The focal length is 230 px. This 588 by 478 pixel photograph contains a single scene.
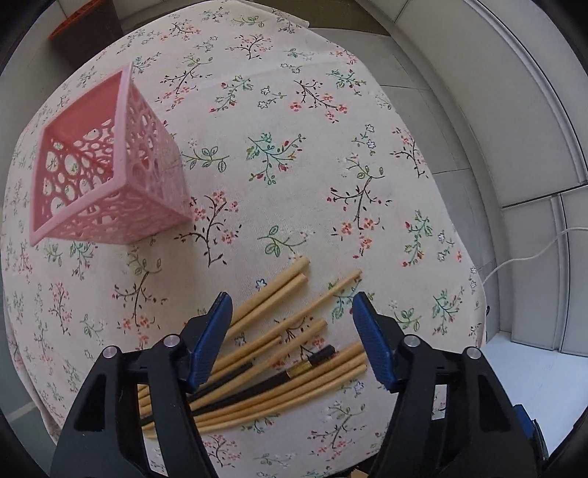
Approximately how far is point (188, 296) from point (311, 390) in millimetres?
130

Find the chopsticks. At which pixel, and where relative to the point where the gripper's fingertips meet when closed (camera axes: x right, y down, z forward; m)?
(279,352), offset (-0.011, 0.054, 0.033)

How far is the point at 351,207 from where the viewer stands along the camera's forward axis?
18.7 cm

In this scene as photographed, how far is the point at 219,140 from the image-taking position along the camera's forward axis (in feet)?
0.575

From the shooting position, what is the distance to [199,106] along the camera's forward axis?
17.5 centimetres

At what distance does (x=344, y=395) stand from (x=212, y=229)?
18.8 centimetres

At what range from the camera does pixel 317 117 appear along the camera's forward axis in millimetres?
192

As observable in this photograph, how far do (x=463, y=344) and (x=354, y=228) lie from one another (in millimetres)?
206

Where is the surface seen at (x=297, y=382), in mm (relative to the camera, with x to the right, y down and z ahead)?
(3, 117, 160)

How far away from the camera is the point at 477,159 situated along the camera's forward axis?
0.481m

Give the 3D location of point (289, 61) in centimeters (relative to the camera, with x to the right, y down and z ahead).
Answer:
(-0.5, -20.2, 19.7)

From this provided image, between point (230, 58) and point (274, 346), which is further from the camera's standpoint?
point (230, 58)

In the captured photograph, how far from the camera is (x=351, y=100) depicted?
200 mm

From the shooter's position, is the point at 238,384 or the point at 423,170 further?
the point at 423,170

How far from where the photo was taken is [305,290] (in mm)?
174

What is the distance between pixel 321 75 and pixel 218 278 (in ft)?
0.753

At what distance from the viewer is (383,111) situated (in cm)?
20.6
